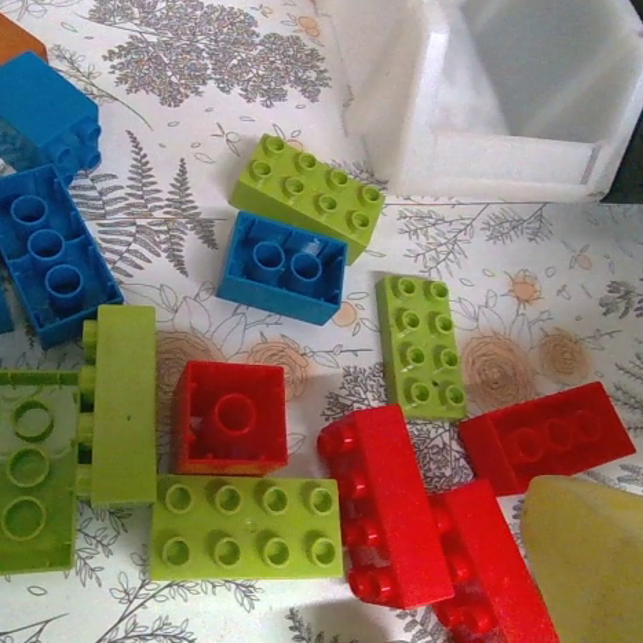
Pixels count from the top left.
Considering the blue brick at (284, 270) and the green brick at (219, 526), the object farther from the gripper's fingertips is the blue brick.
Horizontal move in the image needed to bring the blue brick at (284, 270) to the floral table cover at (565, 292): right.
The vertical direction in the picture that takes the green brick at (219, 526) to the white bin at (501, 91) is up.
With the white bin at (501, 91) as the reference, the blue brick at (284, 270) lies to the left in the picture.
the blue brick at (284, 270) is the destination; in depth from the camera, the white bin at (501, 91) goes closer
